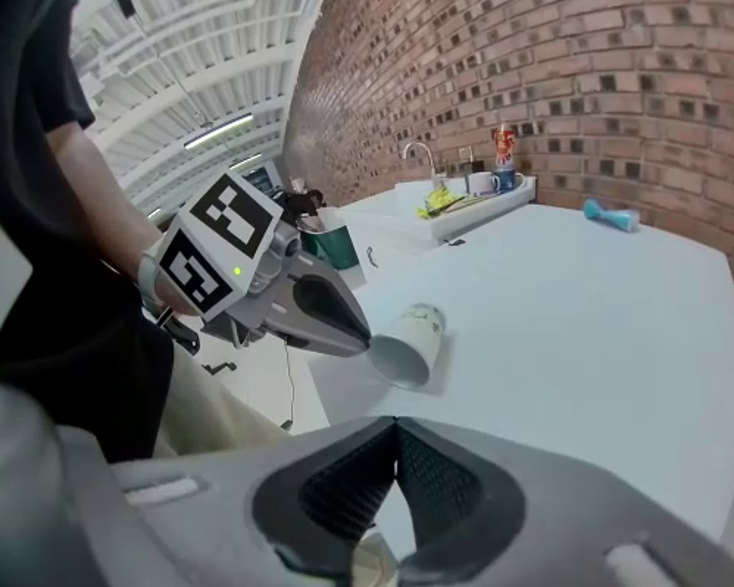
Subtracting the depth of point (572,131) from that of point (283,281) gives -21.6 cm.
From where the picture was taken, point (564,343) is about 19.7 cm away.
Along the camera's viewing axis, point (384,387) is 24.7 cm out.
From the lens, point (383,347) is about 23.3 cm away.
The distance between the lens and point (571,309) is 22.7 cm.
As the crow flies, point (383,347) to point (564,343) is 21.5 cm.
